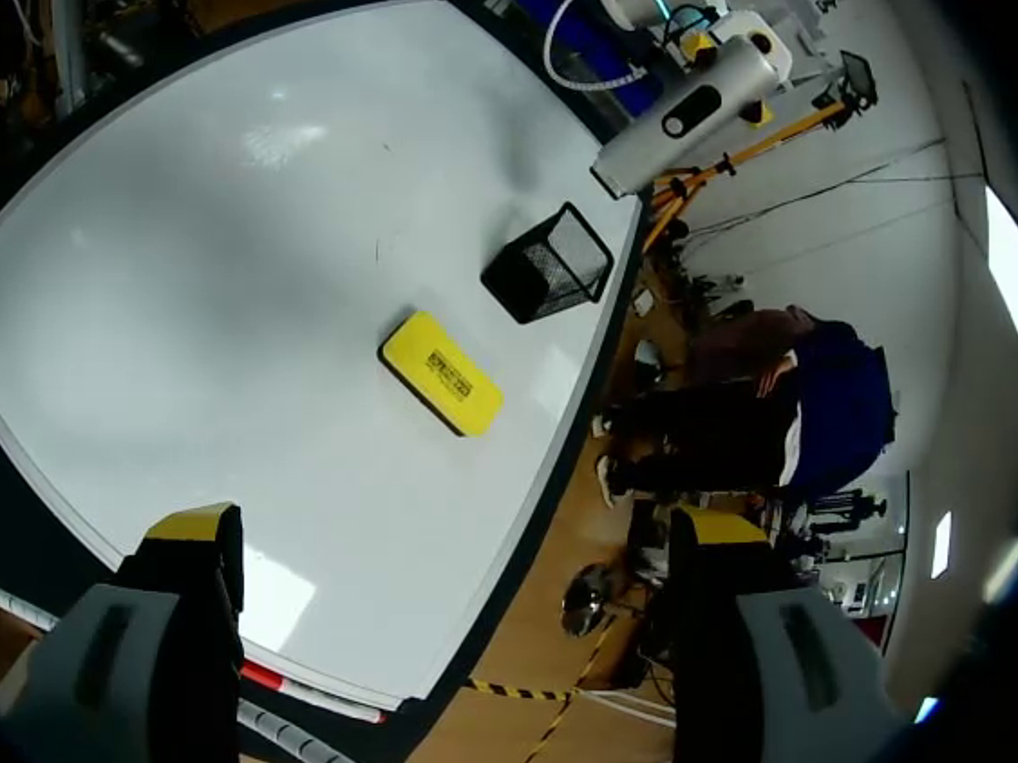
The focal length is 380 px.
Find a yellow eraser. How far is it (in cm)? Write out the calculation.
Position in the image: (429, 362)
Edge pixels: (397, 329), (490, 422)
Size in the image = √((490 - 397)² + (422 - 329)²) = 132 px
Physical size ≈ 11.0 cm
Distance = focal length · physical size / size in the image = 380 · 11.0 / 132 = 31.7 cm
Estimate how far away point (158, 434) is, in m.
0.201
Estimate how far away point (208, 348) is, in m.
0.235
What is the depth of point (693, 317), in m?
2.453
